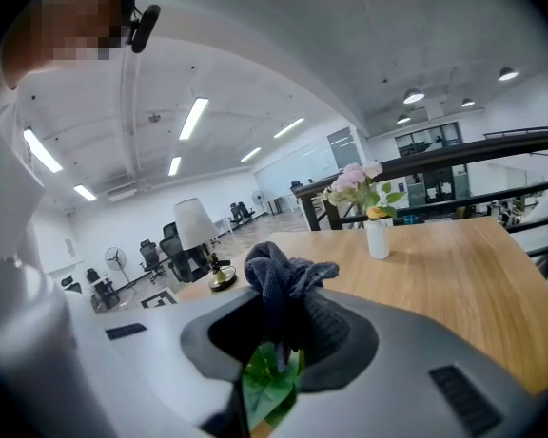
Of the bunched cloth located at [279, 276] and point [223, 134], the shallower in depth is the bunched cloth located at [279, 276].
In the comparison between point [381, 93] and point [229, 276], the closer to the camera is point [229, 276].
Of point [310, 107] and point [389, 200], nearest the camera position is point [389, 200].
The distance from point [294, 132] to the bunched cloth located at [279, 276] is 5.8 meters.
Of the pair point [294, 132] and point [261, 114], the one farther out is point [294, 132].
